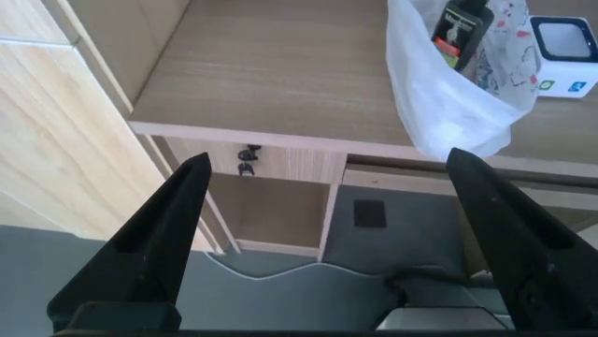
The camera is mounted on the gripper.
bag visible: Y.
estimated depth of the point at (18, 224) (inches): 38.6
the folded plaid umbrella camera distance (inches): Not in this picture.
